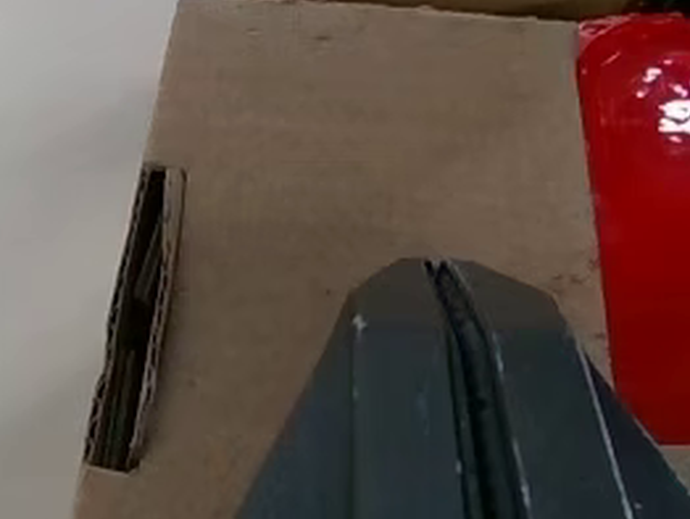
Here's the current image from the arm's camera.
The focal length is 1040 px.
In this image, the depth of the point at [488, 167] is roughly 11.8 cm.
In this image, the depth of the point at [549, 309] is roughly 8.3 cm.
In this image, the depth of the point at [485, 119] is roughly 12.1 cm.
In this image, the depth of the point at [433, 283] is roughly 9.0 cm.
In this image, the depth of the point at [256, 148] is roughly 11.8 cm.
